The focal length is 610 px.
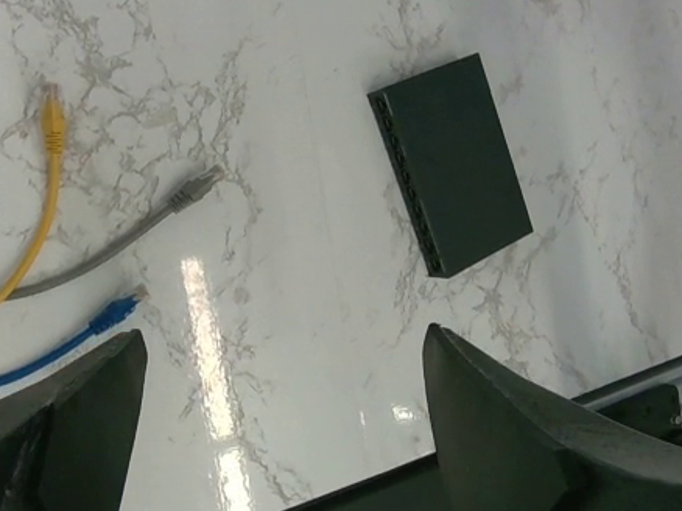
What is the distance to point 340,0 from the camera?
476 millimetres

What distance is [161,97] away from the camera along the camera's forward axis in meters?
0.409

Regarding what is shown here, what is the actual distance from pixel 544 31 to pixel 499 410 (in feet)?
1.830

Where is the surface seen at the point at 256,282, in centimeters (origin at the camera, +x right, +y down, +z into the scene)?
(-6.3, 2.0, 44.3)

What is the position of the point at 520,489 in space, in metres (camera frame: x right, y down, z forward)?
(0.026, 0.034, 0.091)

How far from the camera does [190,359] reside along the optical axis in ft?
1.377

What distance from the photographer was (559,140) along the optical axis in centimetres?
59.2

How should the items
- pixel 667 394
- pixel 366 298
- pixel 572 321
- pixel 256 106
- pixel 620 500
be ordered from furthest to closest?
pixel 667 394 → pixel 572 321 → pixel 366 298 → pixel 256 106 → pixel 620 500

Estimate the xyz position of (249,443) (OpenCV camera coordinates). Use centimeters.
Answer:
(-6.7, 13.8, 44.2)

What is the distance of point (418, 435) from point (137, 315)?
257 mm

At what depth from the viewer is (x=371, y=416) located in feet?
1.618

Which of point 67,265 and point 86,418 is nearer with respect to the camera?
point 86,418

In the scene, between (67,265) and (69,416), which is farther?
(67,265)

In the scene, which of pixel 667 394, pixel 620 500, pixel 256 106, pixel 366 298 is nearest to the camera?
pixel 620 500

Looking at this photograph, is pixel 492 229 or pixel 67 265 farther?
pixel 492 229

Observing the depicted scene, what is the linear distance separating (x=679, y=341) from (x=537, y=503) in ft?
2.261

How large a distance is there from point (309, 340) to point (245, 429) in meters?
0.081

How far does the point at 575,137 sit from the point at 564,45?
8.6 cm

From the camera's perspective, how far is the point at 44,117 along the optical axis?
14.15 inches

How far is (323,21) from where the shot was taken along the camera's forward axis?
0.469 m

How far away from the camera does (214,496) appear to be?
429mm

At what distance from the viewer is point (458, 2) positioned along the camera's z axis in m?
0.532

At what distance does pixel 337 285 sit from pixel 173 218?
13.7 centimetres
